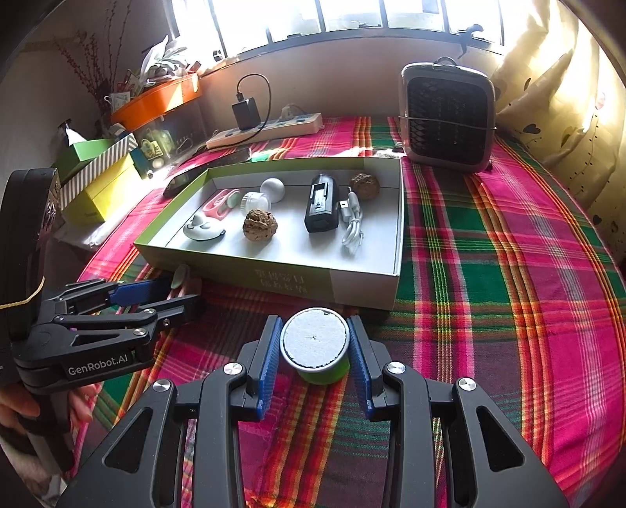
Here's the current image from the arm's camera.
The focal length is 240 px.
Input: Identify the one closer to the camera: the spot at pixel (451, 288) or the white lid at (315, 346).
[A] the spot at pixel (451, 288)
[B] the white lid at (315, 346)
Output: [B]
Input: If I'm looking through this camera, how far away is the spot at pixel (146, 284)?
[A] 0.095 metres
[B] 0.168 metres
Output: [B]
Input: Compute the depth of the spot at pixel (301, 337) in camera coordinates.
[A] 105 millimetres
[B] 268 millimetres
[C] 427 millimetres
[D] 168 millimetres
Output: [A]
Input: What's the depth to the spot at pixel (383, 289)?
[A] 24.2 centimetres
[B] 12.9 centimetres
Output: [B]
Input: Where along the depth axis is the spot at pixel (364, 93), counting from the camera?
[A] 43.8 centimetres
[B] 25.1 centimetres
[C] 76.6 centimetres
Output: [A]
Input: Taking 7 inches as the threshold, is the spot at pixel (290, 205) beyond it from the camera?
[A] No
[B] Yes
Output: [B]
